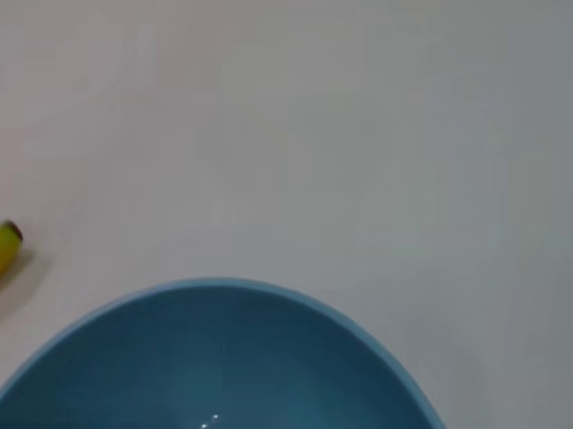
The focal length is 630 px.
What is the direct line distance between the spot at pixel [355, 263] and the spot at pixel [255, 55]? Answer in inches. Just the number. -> 6.7
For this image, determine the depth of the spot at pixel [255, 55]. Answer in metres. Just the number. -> 0.406
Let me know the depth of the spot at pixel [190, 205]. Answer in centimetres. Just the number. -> 34.2
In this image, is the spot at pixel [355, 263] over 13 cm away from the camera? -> Yep
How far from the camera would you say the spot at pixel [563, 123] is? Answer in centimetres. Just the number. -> 34.2
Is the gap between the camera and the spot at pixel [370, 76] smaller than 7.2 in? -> Nope
